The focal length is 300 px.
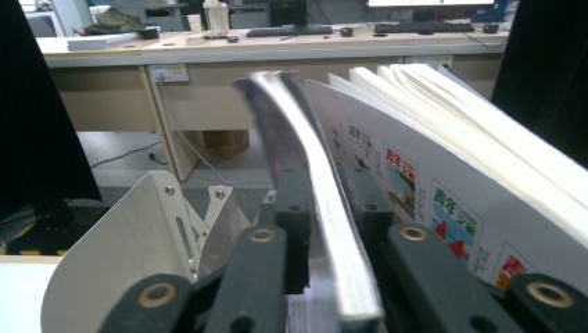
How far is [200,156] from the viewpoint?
6.299ft

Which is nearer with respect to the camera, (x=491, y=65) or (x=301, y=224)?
(x=301, y=224)

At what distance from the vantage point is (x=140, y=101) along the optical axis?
150.3 cm

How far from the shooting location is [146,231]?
0.269 metres

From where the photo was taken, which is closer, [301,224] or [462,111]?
[301,224]

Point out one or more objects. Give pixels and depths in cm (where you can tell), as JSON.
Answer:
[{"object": "rack", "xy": [132, 243], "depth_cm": 25.0}, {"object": "magazine", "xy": [327, 210]}]

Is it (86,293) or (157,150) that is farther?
(157,150)

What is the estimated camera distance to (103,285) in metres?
0.217

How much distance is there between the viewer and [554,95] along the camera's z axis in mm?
996

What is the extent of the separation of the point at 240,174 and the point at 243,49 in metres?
0.741

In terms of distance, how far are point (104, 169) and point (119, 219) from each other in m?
2.017

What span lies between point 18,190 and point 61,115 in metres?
0.440

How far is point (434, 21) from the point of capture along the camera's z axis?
62.16 inches

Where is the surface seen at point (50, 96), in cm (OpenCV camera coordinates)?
(-93.9, -27.3, 115.3)

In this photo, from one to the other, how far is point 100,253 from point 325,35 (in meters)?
1.480

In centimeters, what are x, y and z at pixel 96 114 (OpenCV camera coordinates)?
(-102.8, -27.4, 155.7)

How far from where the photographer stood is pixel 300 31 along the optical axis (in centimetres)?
155.9

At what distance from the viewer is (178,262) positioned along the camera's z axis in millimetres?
325
